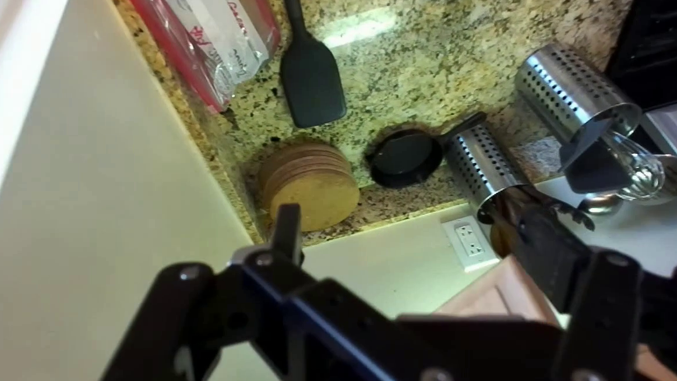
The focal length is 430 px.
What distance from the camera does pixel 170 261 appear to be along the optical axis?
0.44 m

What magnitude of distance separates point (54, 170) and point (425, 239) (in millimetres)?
711

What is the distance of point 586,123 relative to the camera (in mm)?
693

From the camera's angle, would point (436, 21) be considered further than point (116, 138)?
Yes

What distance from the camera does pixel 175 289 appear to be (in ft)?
0.33

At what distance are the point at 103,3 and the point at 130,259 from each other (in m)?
0.27

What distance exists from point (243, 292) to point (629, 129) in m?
0.83

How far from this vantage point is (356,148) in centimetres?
84.2

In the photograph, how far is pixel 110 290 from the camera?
0.31 metres

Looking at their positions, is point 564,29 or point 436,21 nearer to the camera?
point 436,21

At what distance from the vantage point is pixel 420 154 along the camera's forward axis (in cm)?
88.0

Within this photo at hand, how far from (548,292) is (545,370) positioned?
6.8cm

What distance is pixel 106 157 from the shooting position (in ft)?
1.18

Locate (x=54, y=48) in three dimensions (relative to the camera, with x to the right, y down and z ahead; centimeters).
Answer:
(-21.6, -10.9, 32.2)

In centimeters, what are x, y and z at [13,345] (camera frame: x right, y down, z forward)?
(-16.4, 7.8, 21.4)

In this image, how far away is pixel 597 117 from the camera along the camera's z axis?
27.19 inches

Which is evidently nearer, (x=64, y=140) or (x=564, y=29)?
(x=64, y=140)
